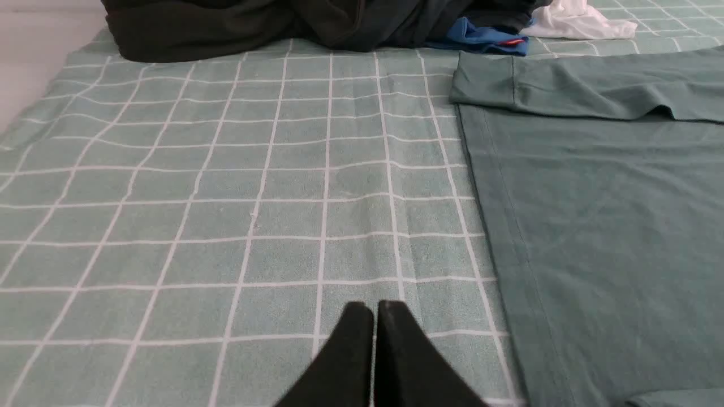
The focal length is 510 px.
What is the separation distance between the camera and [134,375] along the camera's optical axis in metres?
0.250

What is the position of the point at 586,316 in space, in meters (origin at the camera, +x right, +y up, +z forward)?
(0.120, -0.058, 0.278)

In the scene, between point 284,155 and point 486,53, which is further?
point 486,53

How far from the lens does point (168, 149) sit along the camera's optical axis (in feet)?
1.353

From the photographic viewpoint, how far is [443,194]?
0.365 m

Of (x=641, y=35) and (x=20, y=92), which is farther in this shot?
(x=641, y=35)

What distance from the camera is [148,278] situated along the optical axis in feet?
0.990

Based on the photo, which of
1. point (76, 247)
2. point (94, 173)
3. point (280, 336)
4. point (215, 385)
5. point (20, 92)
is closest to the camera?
point (215, 385)

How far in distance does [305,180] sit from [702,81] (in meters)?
0.400

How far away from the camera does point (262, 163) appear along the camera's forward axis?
39.6 cm

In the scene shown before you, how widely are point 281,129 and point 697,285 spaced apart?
32.0 cm

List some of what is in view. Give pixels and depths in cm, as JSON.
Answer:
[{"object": "hem", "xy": [486, 198], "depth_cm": 35.9}]

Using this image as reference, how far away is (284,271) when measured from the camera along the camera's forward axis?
12.02 inches

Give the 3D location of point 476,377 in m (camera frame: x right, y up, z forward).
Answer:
(0.054, -0.082, 0.249)

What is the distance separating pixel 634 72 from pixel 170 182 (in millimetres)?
455

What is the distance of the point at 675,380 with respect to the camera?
24.8cm

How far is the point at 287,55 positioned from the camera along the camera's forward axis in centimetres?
56.1

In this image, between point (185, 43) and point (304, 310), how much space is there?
0.384m
